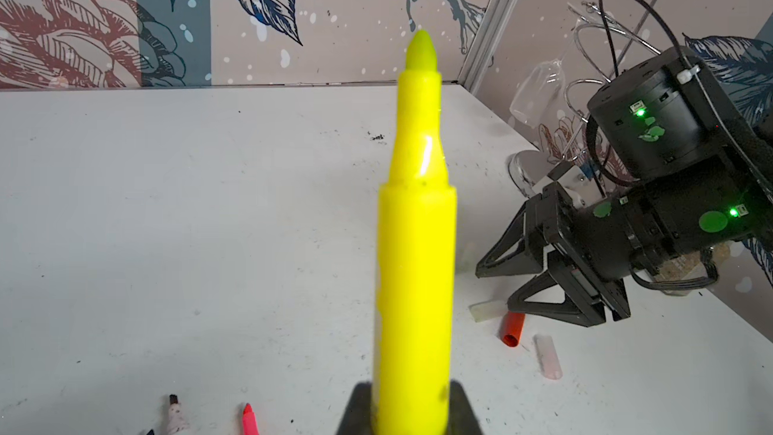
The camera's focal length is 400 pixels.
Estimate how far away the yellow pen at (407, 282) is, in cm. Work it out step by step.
Physical span ≈ 1.3 cm
Edge pixels: (377, 281), (452, 284)
Span in pixels = sqrt((452 - 377)^2 + (284 - 281)^2) = 75 px
Depth = focal length * physical span / span in pixels = 400 * 1.3 / 75 = 6.9 cm
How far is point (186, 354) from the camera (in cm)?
28.4
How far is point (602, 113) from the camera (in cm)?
26.9
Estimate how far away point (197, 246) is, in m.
0.35
